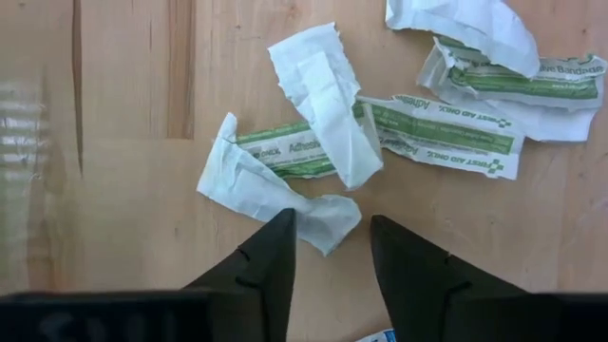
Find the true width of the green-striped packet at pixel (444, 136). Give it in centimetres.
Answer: approx. 2.0 cm
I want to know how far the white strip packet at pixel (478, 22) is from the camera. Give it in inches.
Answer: approx. 3.7 in
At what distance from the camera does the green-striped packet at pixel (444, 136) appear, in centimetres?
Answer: approx. 10.1 cm
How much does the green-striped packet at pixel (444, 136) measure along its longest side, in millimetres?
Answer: approx. 47 mm
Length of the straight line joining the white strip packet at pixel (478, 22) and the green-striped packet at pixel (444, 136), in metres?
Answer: approx. 0.036 m
